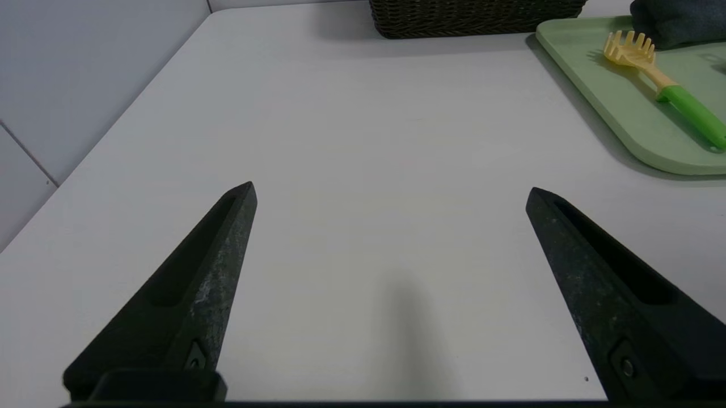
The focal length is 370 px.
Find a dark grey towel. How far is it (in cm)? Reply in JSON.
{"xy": [679, 21], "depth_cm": 35.0}
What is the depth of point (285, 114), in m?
0.33
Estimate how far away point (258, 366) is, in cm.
17.2
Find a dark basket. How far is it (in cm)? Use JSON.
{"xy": [409, 18], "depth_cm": 41.3}
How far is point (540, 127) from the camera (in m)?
0.29
